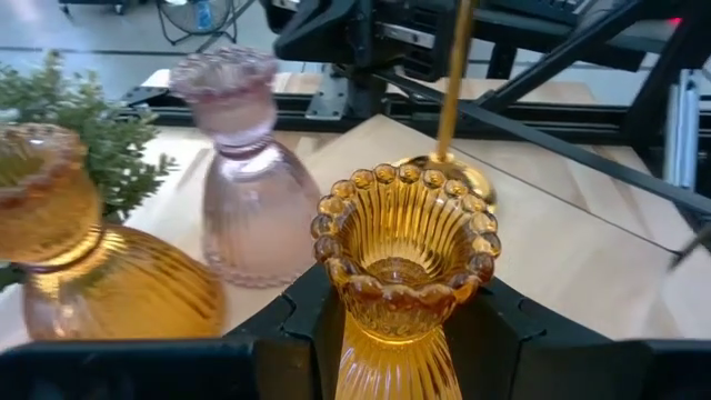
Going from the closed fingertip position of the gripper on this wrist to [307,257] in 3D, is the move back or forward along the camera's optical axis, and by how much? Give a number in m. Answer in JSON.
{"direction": "forward", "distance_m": 0.063}

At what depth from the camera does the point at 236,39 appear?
2.78 meters

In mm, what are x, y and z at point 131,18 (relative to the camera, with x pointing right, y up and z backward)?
(-2035, 1662, -3190)

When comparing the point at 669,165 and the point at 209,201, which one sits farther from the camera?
the point at 669,165

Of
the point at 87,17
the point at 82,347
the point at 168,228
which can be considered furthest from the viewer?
the point at 87,17

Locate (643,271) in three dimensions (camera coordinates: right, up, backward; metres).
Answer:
(0.136, -0.032, -0.170)

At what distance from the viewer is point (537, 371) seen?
0.179ft

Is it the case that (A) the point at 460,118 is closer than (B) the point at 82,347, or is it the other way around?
(B) the point at 82,347

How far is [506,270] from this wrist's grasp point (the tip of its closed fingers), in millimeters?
88

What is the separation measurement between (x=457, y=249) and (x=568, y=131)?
0.48 metres

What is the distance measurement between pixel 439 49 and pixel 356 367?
0.802 ft

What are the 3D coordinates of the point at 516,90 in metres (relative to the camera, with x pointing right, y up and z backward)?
(0.192, 0.138, -0.437)

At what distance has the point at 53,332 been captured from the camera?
0.12 metres

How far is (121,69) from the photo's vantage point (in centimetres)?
255.2

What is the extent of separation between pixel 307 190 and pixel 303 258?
0.03m

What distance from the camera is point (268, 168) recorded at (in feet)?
0.50

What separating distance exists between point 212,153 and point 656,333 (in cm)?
50.9

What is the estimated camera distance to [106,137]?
24.3 cm

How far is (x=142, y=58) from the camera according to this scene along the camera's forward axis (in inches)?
104.47

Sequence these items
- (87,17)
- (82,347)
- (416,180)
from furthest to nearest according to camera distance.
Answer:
(87,17) > (416,180) > (82,347)

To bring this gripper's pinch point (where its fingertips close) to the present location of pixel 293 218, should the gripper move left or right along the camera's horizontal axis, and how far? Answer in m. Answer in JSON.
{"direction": "left", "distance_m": 0.039}

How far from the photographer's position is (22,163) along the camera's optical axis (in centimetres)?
9.3

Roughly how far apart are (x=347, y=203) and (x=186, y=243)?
0.13 m

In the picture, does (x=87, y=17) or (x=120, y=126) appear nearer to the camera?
(x=120, y=126)

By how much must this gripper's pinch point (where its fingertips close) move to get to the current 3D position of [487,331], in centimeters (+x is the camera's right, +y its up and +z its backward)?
(1.5, -0.6, 3.9)

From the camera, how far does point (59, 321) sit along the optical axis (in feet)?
0.38

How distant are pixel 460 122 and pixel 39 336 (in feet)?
1.52
